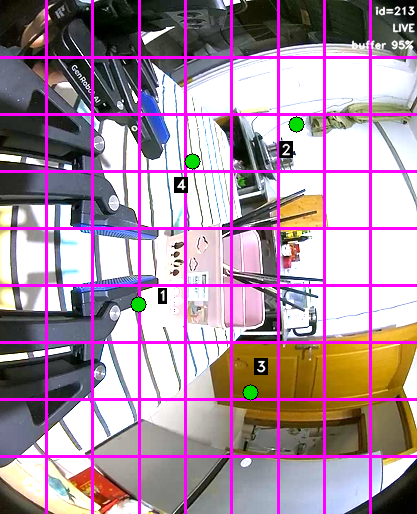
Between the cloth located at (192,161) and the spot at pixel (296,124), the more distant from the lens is the spot at pixel (296,124).
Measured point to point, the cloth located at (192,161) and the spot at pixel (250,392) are 74.4 in apart.
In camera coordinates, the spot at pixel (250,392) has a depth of 58.4 in.
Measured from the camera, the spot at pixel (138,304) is 10.1 in away.
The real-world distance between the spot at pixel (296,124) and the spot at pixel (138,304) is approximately 79.4 in.
